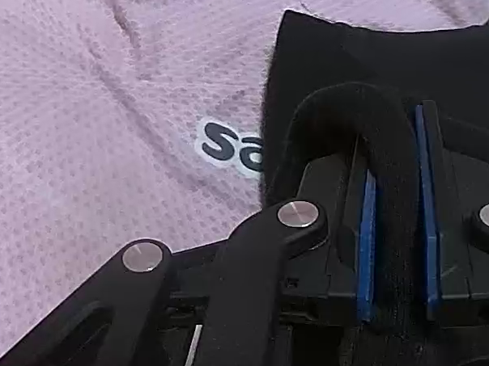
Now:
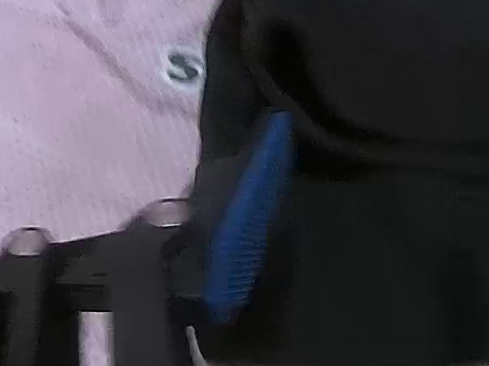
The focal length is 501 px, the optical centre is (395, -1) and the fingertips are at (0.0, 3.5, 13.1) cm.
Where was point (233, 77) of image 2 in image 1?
[272, 163]
